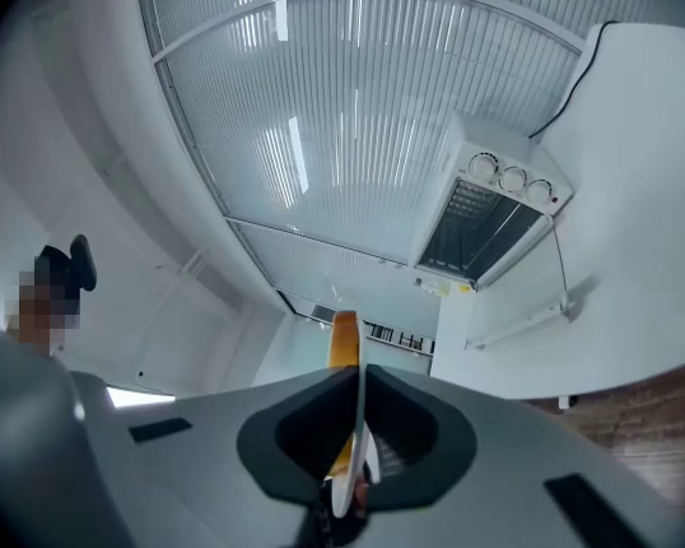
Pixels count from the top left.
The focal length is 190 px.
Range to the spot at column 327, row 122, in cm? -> 55.6 cm.
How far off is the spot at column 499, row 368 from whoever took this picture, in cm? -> 34.3 cm.
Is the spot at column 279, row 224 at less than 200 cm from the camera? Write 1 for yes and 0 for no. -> 1
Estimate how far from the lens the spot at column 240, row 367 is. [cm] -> 256.5 cm.
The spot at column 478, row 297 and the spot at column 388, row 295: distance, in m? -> 0.813 m.
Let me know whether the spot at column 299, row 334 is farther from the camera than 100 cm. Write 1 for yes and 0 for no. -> 1
